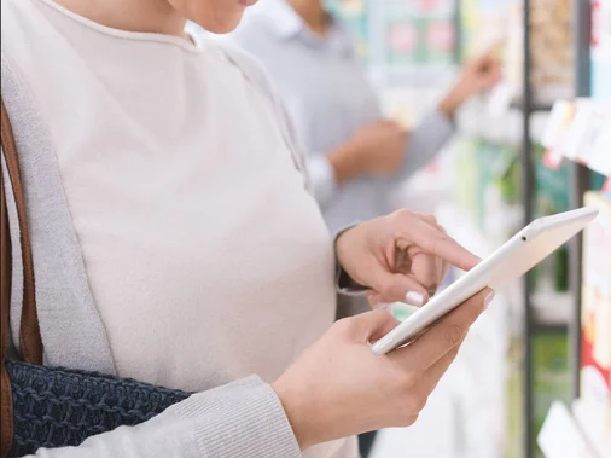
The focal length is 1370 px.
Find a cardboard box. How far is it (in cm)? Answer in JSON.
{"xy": [599, 303], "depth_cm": 166.6}
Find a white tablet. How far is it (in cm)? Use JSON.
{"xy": [493, 271], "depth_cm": 117.5}
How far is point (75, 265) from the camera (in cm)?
128.2
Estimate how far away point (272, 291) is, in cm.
142.8
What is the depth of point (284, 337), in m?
1.450
